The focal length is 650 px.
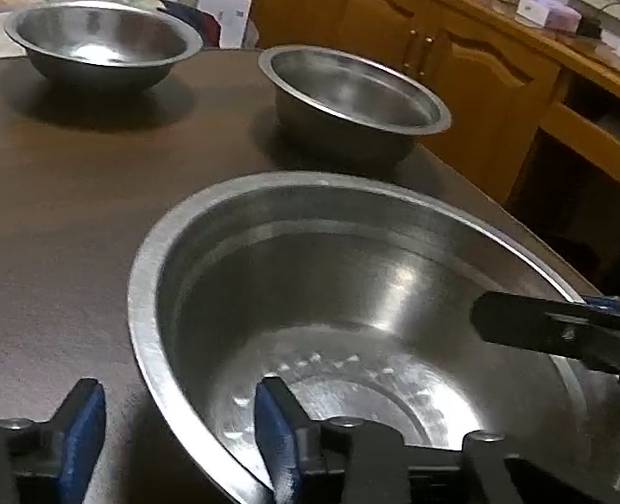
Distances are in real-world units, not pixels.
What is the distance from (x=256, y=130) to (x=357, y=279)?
197mm

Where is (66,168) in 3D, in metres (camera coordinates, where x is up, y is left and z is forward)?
(0.044, 0.125, 0.316)

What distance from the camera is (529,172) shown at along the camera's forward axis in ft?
4.550

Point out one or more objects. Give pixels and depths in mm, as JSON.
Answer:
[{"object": "large shiny stainless steel bowl", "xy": [370, 329], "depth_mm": 246}]

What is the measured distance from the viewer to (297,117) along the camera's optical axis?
38.5 cm

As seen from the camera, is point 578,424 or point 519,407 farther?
point 519,407

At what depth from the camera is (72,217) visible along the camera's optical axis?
284 millimetres

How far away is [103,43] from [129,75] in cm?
8.7

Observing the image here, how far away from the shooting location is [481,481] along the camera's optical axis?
0.287 ft

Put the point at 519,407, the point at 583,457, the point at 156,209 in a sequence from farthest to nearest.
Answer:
the point at 156,209
the point at 519,407
the point at 583,457

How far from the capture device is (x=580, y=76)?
125.3cm

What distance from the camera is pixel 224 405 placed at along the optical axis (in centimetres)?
20.2

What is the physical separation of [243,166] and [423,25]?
1290 millimetres

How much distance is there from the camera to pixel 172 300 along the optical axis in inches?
7.51

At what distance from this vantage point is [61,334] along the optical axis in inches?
8.79

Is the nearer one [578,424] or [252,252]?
[578,424]

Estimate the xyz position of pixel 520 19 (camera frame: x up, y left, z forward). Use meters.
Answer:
(0.519, -0.498, 1.359)

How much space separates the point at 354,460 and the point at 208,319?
0.125 metres
